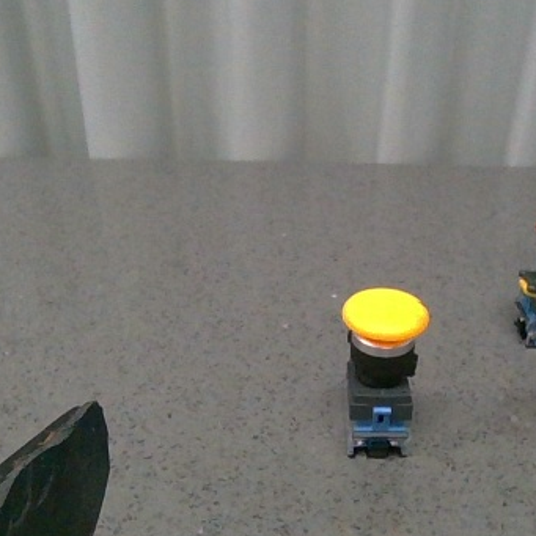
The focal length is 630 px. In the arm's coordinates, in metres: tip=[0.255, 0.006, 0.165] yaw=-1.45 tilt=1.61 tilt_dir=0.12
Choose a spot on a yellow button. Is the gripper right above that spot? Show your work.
Yellow button: pixel (385, 367)
Going straight down, the gripper lands: below the picture
Offset right in the picture ~ 0.031 m
Offset up in the picture ~ 0.146 m
Picture right, in the arm's axes = (cos(yaw), sin(yaw)) = (cos(-1.45), sin(-1.45)) = (0.121, -0.993)
Picture up, in the arm's axes = (-sin(yaw), cos(yaw)) = (0.993, 0.121)
Move = offset right * picture right + offset up * picture up = 0.031 * (0.121, -0.993) + 0.146 * (0.993, 0.121) = (0.149, -0.013) m
Goal = tip + move = (0.255, 0.006) + (0.149, -0.013) = (0.404, -0.007) m
Distance to move = sqrt(0.149**2 + (-0.013)**2) = 0.150 m
Lined up (within 0.02 m)? 0.150 >= 0.02, so no
